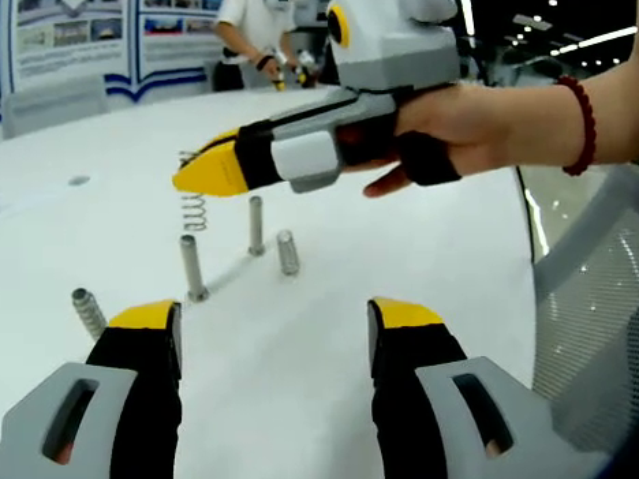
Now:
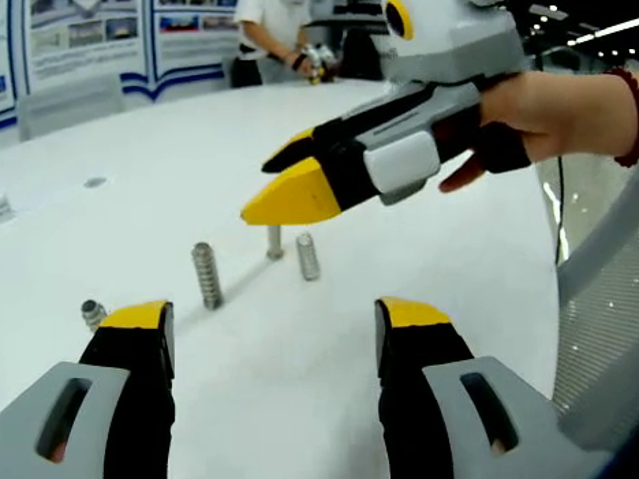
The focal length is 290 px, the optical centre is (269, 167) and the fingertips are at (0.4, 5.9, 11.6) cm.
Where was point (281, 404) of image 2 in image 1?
[269, 395]
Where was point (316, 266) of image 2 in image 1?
[295, 261]
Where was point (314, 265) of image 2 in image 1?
[294, 261]
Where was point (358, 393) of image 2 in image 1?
[343, 385]
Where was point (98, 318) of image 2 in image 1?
[91, 307]
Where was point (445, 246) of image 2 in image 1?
[423, 246]
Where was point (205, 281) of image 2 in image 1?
[190, 274]
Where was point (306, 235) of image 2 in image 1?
[286, 232]
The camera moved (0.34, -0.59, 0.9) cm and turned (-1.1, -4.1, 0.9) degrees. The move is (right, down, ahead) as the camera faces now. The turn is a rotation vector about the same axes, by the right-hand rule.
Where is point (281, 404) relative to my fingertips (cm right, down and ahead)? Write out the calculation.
Same point in image 1: (269, 395)
Lens distortion: too large to triangulate
Depth by eye ≈ 12.8 cm
Right of the camera ≈ 0.8 cm
Down from the camera ≈ 14.0 cm
Offset = (right, down, depth) - fingertips = (0.8, 14.0, 12.8) - (0.4, 5.9, 11.6) = (0.4, 8.1, 1.2) cm
Between the fingers? no
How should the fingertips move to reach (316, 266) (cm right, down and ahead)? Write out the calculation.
Same point in image 1: (295, 261)
Lens distortion: small
Corrected for the turn = (295, 261) rotated by (1.1, 4.1, -0.9) degrees = (317, 255)
Shift in y = 255 - 266 = -11 px
Pixels from centre = 255 - 167 = 88 px
Depth = (focal length × move down - pixels from centre × move ahead) / shift = (290 × (-0.59) - 88 × 0.9) / (-11) = (-171.1 - 79.2) / (-11) = -250.3 / (-11) = 22.8 cm
Right of the camera ≈ 3.9 cm
Down from the camera ≈ 8.2 cm
Offset = (right, down, depth) - fingertips = (3.9, 8.2, 22.8) - (0.4, 5.9, 11.6) = (3.5, 2.3, 11.2) cm
Between the fingers? no
